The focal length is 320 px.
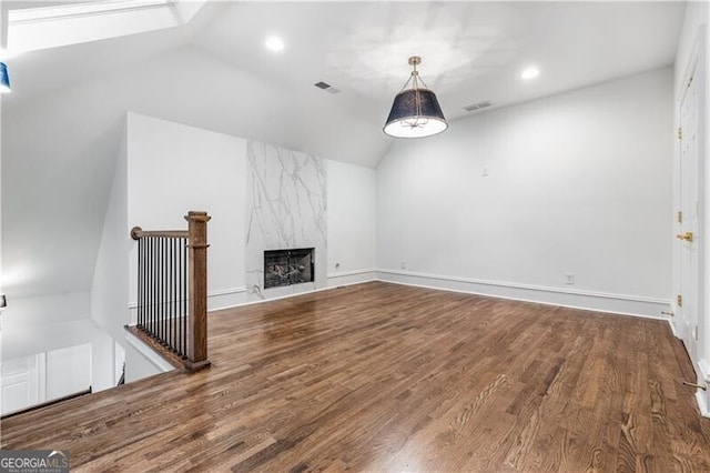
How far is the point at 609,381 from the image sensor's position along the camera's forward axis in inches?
87.3

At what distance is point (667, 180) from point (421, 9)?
11.2ft

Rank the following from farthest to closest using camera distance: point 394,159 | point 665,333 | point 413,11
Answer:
point 394,159 > point 665,333 > point 413,11

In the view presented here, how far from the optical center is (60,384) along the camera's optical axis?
5668 mm

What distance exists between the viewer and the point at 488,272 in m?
4.97

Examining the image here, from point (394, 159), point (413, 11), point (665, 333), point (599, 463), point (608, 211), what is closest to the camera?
point (599, 463)

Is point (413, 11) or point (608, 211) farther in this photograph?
point (608, 211)

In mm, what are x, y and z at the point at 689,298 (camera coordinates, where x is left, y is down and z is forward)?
(-2684, 494, 2561)

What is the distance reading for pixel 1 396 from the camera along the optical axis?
5133 millimetres

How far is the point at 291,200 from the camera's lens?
5105 millimetres

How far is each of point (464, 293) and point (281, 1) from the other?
4.45 metres

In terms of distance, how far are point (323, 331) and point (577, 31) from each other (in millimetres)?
3792

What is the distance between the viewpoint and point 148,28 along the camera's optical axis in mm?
2576

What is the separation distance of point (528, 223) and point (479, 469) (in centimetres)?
394

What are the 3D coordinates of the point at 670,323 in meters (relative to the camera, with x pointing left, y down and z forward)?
(-3.39, 0.93, 3.43)

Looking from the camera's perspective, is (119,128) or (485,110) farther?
(485,110)

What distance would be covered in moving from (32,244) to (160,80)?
2.51m

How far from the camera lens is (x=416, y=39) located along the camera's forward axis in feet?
10.0

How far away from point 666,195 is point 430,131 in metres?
2.86

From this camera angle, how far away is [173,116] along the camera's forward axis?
12.2 ft

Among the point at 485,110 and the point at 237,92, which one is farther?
the point at 485,110

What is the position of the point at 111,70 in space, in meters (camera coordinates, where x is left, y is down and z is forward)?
(2.25, -1.53, 2.95)

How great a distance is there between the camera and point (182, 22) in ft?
8.87
